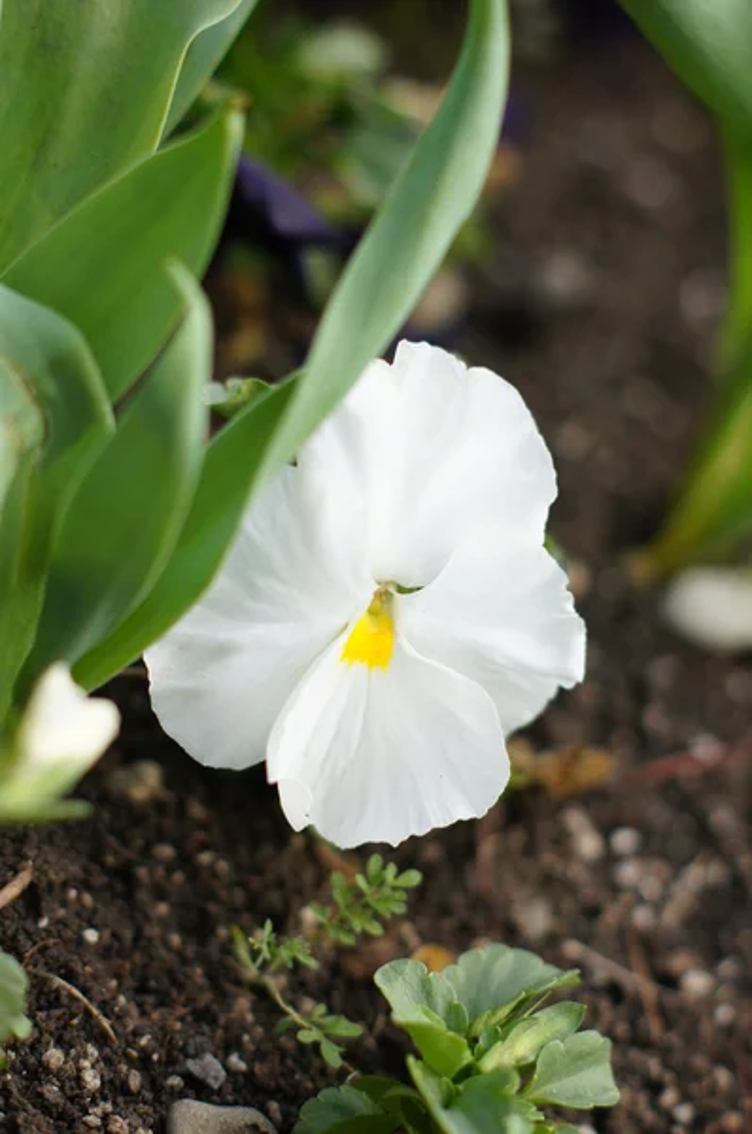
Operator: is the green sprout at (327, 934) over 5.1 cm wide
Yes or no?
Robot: no
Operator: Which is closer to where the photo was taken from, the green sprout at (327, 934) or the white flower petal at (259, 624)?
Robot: the white flower petal
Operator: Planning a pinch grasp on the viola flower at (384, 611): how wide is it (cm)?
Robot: 6.4 cm
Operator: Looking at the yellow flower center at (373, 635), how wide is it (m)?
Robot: 0.006 m
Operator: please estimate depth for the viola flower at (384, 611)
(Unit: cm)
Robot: 27.8 cm
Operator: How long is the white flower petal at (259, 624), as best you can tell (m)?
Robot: 0.037 m
